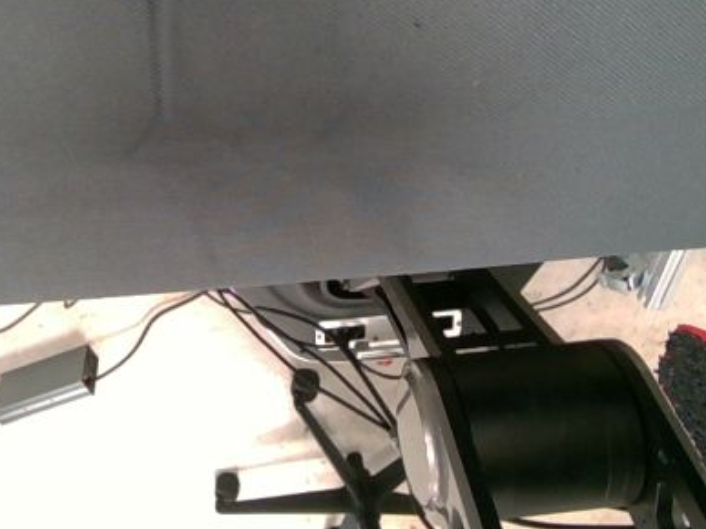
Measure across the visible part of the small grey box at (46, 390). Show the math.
Real span ≈ 10.0 cm
Opposite edges: (36, 361), (52, 407)
Span in pixels = √((52 - 36)² + (407 - 361)²) = 49 px
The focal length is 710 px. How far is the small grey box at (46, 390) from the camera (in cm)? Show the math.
Depth = focal length · real span / span in pixels = 710 · 10.0 / 49 = 144.9 cm
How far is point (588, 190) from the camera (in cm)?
22.0
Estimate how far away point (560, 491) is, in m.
0.496
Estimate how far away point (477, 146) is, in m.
0.209
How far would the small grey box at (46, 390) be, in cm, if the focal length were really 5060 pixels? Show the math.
Depth = focal length · real span / span in pixels = 5060 · 10.0 / 49 = 1032.7 cm
